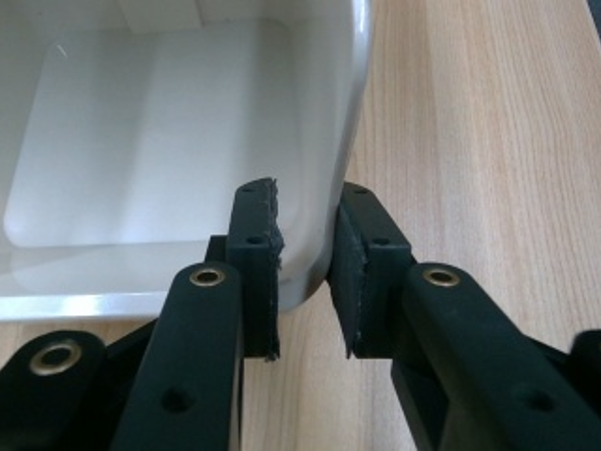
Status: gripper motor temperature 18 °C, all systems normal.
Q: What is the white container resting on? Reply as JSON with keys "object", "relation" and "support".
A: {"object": "white container", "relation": "on", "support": "wood-grain surface"}
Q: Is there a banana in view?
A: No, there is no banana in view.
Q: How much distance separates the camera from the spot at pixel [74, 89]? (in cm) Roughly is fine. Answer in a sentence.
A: The camera sees the spot at pixel [74, 89] at a depth of 20 cm.
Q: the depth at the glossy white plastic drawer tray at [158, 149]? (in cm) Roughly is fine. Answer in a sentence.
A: The glossy white plastic drawer tray at [158, 149] appears at a camera distance of 19 cm.
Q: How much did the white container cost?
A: I can't tell what the container cost from a photo.
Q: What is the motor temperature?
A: The gripper motor temperature is reported as 18 °C.
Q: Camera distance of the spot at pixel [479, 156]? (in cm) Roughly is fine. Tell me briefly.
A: The spot at pixel [479, 156] sits 18 cm from the camera.
